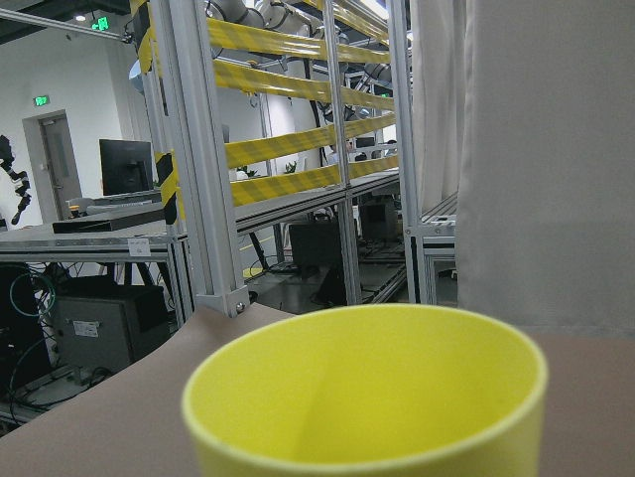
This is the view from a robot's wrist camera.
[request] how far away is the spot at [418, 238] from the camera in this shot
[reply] The distance between the lens and the spot at [418, 238] is 93.7 cm.
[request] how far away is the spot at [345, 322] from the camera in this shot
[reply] The distance between the lens and the spot at [345, 322] is 14.7 cm.
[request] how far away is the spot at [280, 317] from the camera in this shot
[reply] The distance between the lens and the spot at [280, 317] is 39.1 cm.
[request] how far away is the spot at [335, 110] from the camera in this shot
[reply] The distance between the lens and the spot at [335, 110] is 214.9 cm.
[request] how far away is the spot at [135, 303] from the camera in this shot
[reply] The distance between the lens and the spot at [135, 303] is 181.1 cm.
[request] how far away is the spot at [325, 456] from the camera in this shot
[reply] The distance between the lens and the spot at [325, 456] is 14.7 cm.
